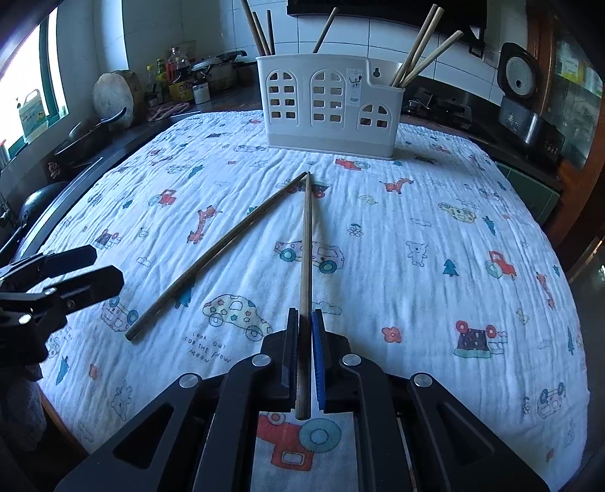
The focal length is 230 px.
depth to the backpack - No backpack in view
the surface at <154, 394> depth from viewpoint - 109 millimetres
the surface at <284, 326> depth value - 144 millimetres
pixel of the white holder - <329, 110>
